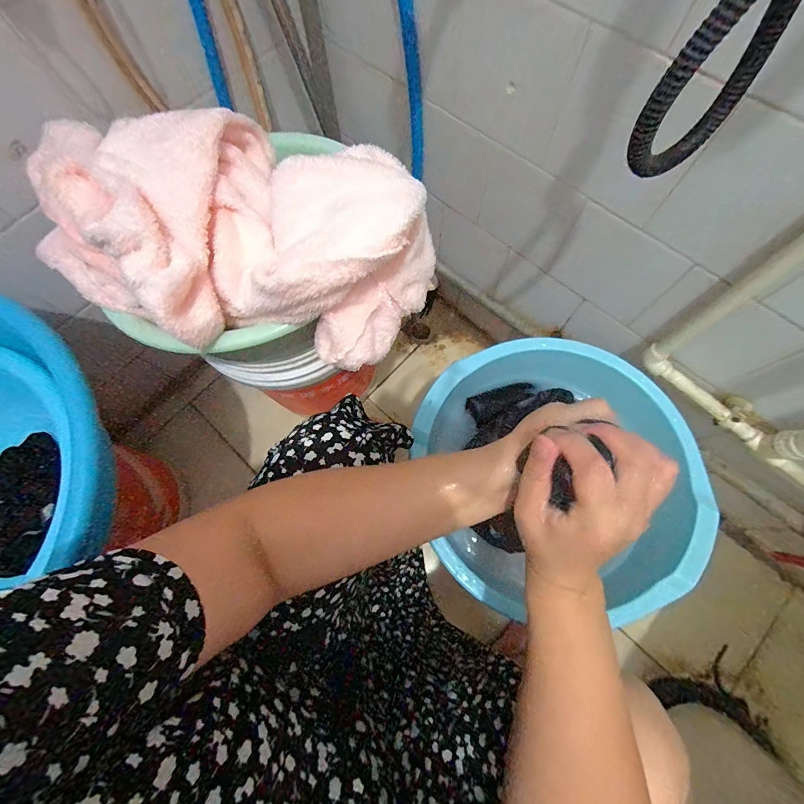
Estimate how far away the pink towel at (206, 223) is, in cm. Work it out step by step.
Edges: (38, 202), (436, 256)
Real span ≈ 40.5 cm
Span in pixels = √((436 − 38)² + (256 − 202)²) = 402 px
Focal length ≈ 370 px
Depth = focal length × real span / span in pixels = 370 × 40.5 / 402 = 37.3 cm
